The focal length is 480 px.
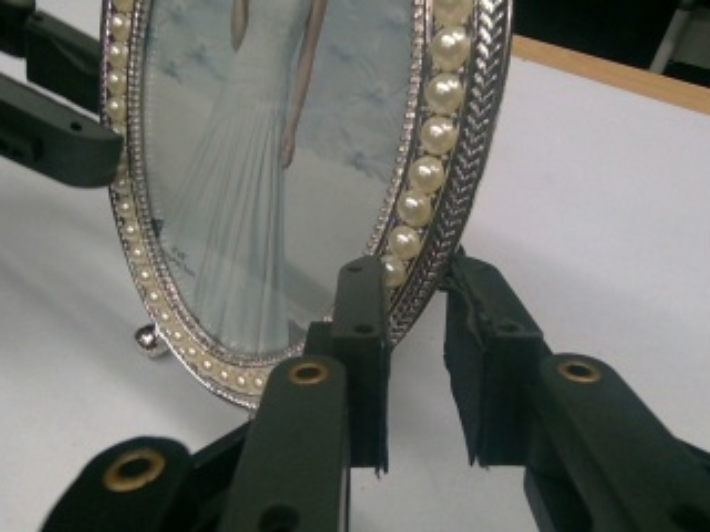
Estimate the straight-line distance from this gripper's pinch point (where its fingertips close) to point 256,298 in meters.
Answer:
0.05

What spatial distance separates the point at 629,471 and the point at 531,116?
0.921 feet

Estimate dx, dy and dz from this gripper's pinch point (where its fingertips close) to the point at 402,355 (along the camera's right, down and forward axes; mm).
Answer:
(5, 25, 66)

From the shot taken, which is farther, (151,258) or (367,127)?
(151,258)

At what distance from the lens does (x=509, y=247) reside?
8.52 inches

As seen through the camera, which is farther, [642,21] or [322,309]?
[642,21]

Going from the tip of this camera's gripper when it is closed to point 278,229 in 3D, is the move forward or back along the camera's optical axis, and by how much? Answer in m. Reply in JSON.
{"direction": "forward", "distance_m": 0.022}

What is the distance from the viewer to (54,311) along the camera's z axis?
0.19 meters

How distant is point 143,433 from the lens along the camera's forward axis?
0.512ft

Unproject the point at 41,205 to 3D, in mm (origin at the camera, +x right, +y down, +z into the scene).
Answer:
(-144, -28, 226)

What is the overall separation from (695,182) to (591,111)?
7.8 centimetres

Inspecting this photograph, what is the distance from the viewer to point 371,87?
0.334 feet

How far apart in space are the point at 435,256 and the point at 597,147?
9.06 inches

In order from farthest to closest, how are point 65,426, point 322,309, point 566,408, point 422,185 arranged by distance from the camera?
point 65,426 > point 322,309 > point 422,185 > point 566,408

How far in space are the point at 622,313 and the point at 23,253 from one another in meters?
0.25

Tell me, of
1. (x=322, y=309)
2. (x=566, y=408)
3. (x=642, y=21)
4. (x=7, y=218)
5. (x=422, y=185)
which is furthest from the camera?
(x=642, y=21)

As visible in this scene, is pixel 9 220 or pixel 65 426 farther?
pixel 9 220

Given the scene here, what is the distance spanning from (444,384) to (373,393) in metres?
0.10

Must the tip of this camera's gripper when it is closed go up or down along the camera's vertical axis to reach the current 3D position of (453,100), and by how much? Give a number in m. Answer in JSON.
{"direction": "up", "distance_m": 0.039}

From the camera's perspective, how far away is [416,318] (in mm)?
99

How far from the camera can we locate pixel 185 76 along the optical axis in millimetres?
143

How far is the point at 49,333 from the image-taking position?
0.18 meters

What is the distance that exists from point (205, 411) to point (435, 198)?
0.11 m

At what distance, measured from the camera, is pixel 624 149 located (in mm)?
276

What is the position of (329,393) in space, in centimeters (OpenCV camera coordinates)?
(-0.3, 1.7, 6.4)

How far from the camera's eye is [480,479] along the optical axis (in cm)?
14.7

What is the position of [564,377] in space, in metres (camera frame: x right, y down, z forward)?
(0.030, 0.016, 0.066)
